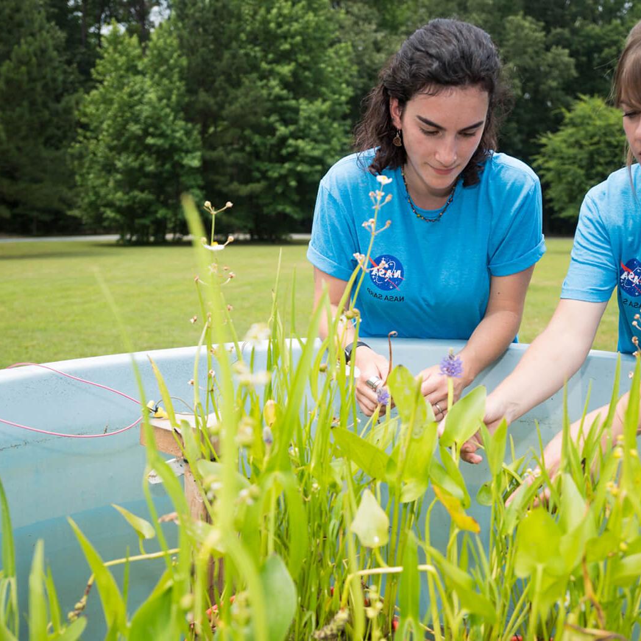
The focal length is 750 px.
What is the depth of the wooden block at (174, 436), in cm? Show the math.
Endpoints: (139, 438), (217, 438)
True span: about 12.7 cm
Span in the image = 217 - 139 = 78 px
Distance = focal length * true span / span in the image = 750 * 12.7 / 78 = 122.1 cm
